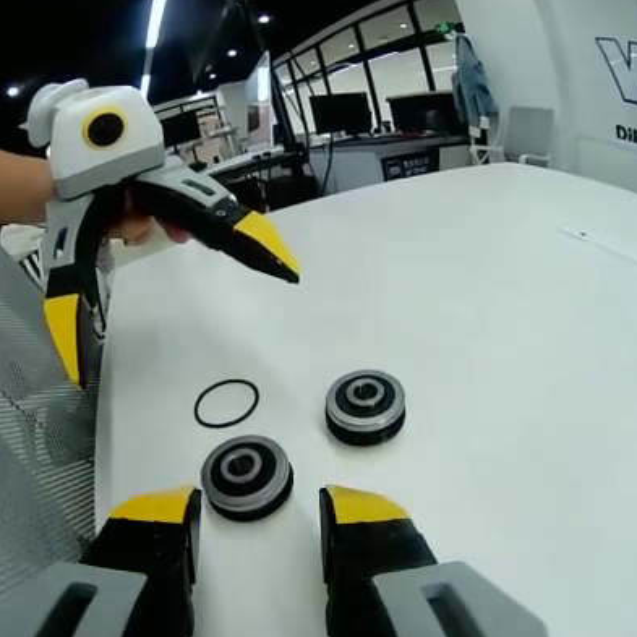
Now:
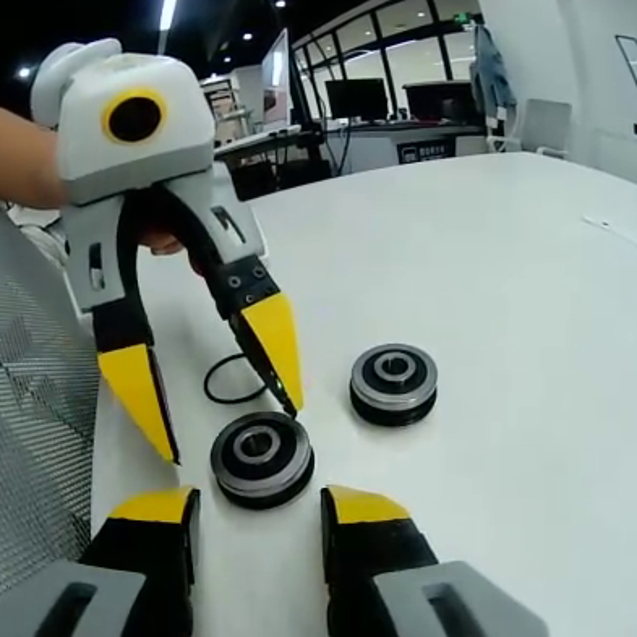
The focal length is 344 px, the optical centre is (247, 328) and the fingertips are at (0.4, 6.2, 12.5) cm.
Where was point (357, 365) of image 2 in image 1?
[331, 392]
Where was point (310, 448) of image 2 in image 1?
[289, 466]
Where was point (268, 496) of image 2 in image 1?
[254, 509]
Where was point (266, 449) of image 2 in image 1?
[250, 469]
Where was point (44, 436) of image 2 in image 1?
[49, 463]
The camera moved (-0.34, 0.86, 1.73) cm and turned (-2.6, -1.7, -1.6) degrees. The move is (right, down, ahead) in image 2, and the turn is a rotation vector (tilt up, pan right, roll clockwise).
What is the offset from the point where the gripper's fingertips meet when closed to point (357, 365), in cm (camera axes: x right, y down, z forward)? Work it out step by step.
In image 1: (331, 392)
Lens distortion: small
With the camera's turn undone = (331, 392) rotated by (2.6, 1.7, 1.6) degrees = (340, 379)
Disparity in x = 340 - 357 = -17 px
Pixels from centre = 340 - 247 = 93 px
Depth = (focal length · move right - pixels from centre · move ahead) / disparity = (344 · (-0.34) - 93 · 1.73) / (-17) = (-116.96 - 160.89) / (-17) = -277.85 / (-17) = 16.3 cm
Right of the camera ≈ 5.4 cm
Down from the camera ≈ 1.8 cm
Offset = (right, down, depth) - fingertips = (5.4, 1.8, 16.3) - (0.4, 6.2, 12.5) = (5.0, -4.4, 3.8) cm
Is that point where the fingertips would close? no
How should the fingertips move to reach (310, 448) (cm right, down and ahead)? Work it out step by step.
In image 1: (289, 466)
Lens distortion: small
With the camera's turn undone = (289, 466) rotated by (2.6, 1.7, 1.6) degrees = (295, 450)
Disparity in x = 295 - 310 = -15 px
Pixels from centre = 295 - 247 = 48 px
Depth = (focal length · move right - pixels from centre · move ahead) / disparity = (344 · (-0.34) - 48 · 1.73) / (-15) = (-116.96 - 83.04) / (-15) = -200 / (-15) = 13.3 cm
Right of the camera ≈ 2.6 cm
Down from the camera ≈ 4.9 cm
Offset = (right, down, depth) - fingertips = (2.6, 4.9, 13.3) - (0.4, 6.2, 12.5) = (2.2, -1.3, 0.8) cm
Is that point where the fingertips would close? maybe
